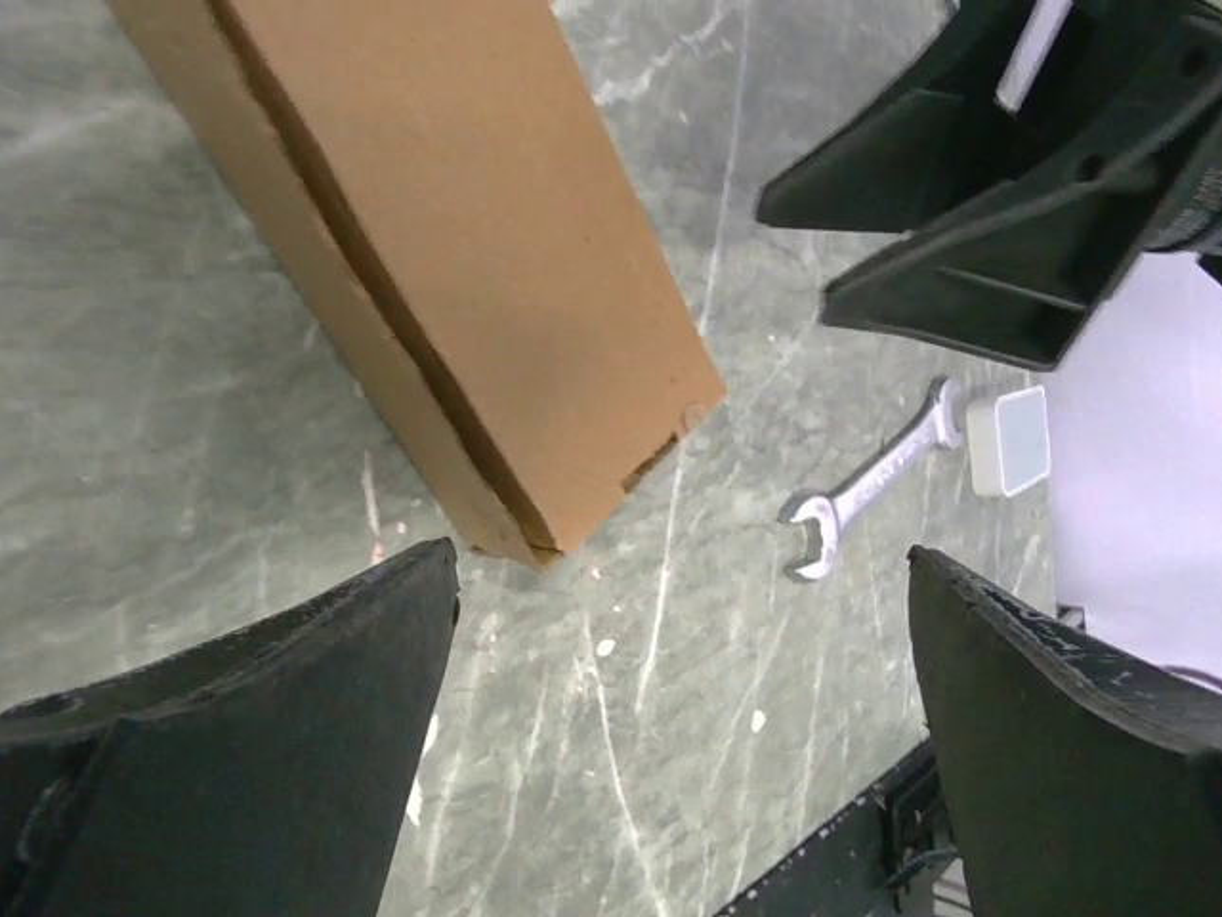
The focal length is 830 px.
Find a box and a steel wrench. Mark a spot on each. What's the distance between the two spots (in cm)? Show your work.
Box: at (392, 115), depth ≈ 20.0 cm
Steel wrench: at (831, 507), depth ≈ 42.6 cm
Difference in the image plane ≈ 17.6 cm
Depth difference = 42.6 − 20.0 = 22.6 cm
Straight-line distance = √(difference in the image plane² + depth difference²) = √(17.6² + 22.6²) = 28.6 cm
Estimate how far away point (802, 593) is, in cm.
41.6
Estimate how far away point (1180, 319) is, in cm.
67.4
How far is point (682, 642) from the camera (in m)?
0.348
